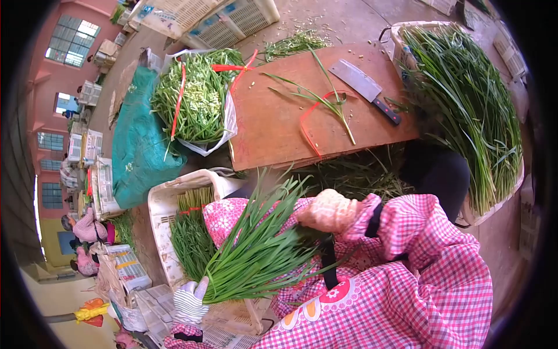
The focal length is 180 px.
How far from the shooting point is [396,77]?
1.336 feet

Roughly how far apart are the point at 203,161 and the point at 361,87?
2.834 ft

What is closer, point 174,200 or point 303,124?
point 303,124

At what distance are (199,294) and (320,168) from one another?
1.970 ft

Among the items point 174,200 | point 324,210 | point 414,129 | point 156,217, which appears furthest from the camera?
point 174,200

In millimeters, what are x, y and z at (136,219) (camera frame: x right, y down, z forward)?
(-1506, 544, 1485)

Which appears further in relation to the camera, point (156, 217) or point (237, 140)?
point (156, 217)

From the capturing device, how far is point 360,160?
0.650m

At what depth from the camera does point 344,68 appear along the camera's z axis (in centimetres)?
46.6

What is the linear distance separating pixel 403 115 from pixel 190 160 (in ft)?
3.307

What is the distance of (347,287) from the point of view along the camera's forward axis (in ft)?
0.760

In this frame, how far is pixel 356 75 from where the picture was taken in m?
0.449

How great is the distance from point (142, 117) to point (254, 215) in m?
0.762

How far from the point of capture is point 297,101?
51.8cm

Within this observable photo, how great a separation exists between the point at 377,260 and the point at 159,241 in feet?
2.830

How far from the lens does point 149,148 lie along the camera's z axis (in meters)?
0.645

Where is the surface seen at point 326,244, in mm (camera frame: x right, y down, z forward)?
(139, 191, 419)

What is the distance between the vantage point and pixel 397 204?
9.90 inches

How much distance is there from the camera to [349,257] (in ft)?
1.164

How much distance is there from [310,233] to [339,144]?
253mm

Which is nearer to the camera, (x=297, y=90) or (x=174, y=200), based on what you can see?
(x=297, y=90)

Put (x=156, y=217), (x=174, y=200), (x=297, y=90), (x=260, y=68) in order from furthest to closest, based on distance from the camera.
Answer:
1. (x=174, y=200)
2. (x=156, y=217)
3. (x=260, y=68)
4. (x=297, y=90)

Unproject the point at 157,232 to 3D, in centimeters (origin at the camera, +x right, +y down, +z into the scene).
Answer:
(-54.5, 29.0, 67.8)
